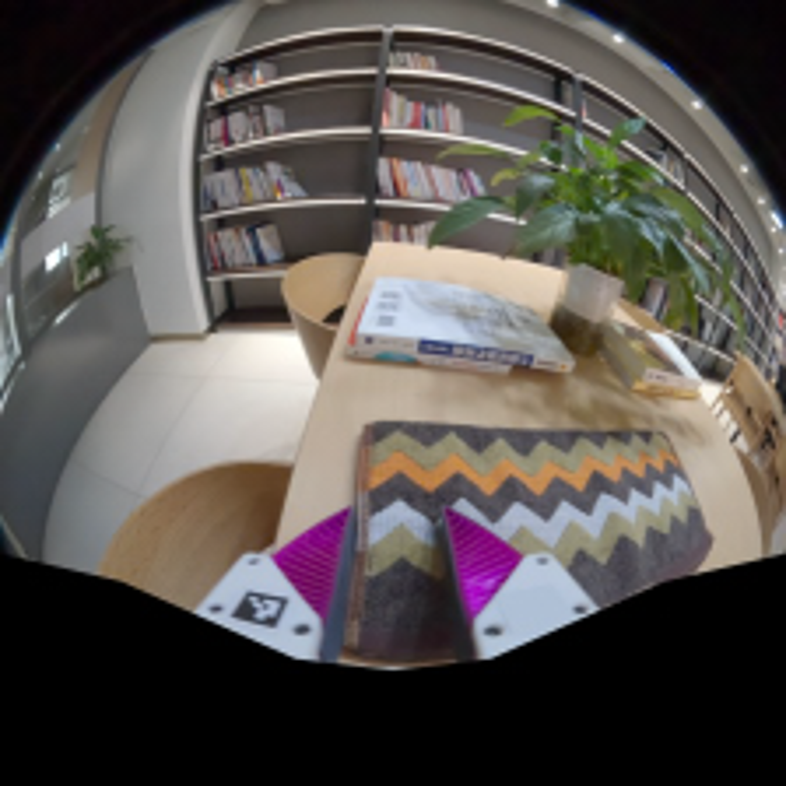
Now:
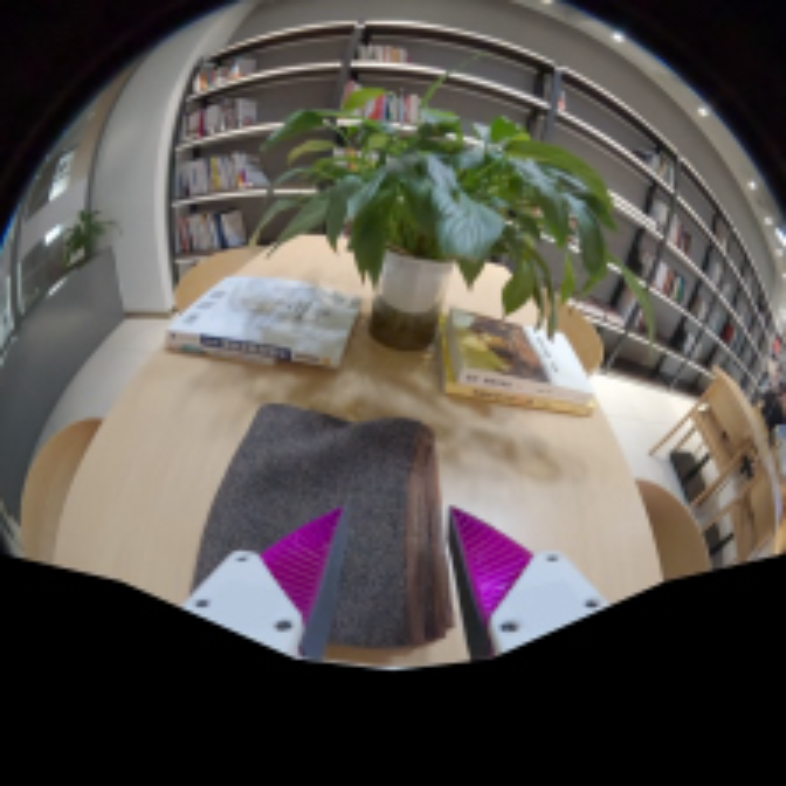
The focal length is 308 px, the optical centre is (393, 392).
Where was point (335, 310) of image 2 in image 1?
[527, 317]
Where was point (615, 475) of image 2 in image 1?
[721, 439]
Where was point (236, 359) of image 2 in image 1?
[464, 368]
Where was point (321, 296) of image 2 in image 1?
[502, 303]
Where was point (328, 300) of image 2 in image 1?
[510, 307]
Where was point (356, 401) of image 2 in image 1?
[593, 402]
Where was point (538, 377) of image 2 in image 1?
[677, 371]
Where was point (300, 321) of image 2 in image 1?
[514, 327]
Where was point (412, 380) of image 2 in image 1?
[609, 381]
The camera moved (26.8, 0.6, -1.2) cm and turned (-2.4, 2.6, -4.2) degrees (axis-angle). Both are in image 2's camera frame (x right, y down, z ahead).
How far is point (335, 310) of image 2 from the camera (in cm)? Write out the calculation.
In image 1: (527, 317)
Lens distortion: too large to triangulate
Estimated depth ≈ 42.1 cm
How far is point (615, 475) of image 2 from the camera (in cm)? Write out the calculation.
In image 1: (721, 439)
Lens distortion: too large to triangulate
Estimated depth ≈ 30.5 cm
